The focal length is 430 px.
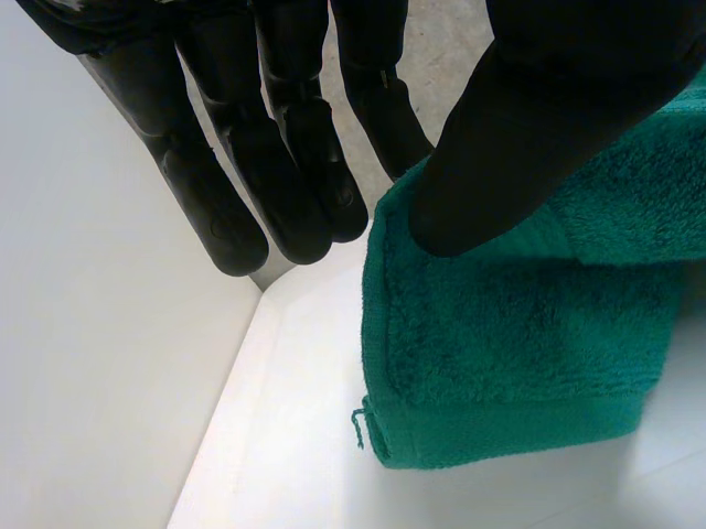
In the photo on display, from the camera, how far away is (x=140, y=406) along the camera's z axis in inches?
14.40

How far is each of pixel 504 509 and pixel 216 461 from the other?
257 millimetres

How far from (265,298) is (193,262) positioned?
0.13 m

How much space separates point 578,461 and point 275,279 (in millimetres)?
576

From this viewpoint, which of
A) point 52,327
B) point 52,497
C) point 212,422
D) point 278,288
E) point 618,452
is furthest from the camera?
point 278,288

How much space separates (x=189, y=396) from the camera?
42.0cm

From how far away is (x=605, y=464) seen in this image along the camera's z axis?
169 millimetres

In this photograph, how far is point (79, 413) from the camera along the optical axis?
0.32 m

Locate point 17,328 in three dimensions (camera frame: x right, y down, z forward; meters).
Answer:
(-0.243, 0.044, 0.310)

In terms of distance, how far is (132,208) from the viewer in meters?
0.51

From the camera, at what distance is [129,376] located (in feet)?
1.22

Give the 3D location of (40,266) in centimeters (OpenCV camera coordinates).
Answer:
(-25.9, -0.2, 35.4)

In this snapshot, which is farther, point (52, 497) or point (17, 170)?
point (17, 170)

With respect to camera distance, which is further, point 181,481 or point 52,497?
point 181,481

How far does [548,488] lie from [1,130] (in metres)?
0.51

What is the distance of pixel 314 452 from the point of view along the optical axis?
0.930ft

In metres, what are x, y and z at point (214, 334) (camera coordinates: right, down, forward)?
(-0.165, 0.079, 0.511)

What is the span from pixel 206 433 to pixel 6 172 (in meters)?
0.29

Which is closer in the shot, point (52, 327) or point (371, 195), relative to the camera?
point (52, 327)

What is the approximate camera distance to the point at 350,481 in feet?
0.80

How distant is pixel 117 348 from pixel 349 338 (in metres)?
0.20

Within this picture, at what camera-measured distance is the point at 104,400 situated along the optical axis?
34.0 cm

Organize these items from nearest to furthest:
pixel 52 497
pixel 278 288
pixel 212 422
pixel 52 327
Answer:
pixel 52 497, pixel 52 327, pixel 212 422, pixel 278 288
